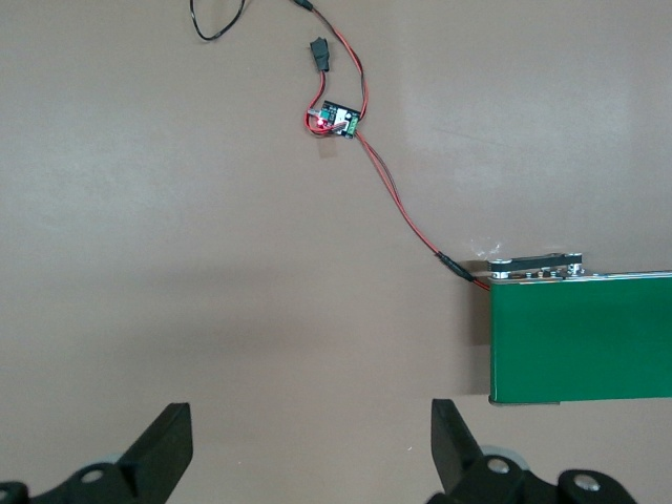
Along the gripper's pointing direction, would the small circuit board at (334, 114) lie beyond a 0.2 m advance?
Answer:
Yes.
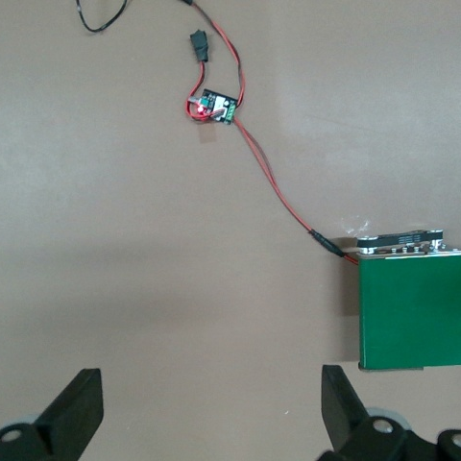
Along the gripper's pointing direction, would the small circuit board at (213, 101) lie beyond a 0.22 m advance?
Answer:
Yes.
